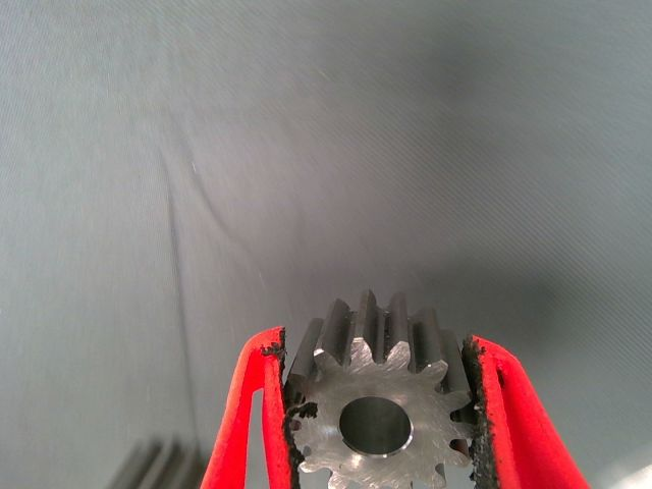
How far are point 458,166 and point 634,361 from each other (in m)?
0.092

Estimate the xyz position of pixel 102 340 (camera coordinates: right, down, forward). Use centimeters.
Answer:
(-9.4, 3.7, 16.0)

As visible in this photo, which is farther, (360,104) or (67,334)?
(67,334)

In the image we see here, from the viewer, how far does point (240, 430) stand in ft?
0.227

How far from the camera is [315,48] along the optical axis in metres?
0.112

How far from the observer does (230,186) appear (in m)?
0.129

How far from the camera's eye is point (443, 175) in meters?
0.121

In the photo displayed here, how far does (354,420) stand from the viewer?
83mm

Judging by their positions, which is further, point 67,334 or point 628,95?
point 67,334

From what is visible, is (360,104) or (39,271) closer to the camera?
(360,104)

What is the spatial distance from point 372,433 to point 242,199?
8.2 cm

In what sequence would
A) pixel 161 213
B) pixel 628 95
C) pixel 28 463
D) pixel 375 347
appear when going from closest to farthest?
pixel 375 347
pixel 628 95
pixel 161 213
pixel 28 463

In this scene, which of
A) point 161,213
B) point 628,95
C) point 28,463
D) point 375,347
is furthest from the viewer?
point 28,463

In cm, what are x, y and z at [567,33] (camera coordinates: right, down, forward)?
(6.2, -5.7, 10.4)

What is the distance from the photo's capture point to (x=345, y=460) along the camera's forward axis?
8.3cm

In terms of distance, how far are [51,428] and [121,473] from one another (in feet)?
0.127

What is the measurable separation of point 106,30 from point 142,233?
0.209 feet

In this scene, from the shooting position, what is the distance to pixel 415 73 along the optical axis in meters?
0.112

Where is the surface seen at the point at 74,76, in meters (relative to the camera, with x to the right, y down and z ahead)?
(-0.080, -0.054, 0.122)

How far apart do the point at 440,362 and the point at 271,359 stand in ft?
0.110

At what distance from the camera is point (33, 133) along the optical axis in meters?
0.130

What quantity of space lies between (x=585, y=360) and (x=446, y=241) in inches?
2.59

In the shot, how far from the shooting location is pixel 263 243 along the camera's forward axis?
0.445 feet
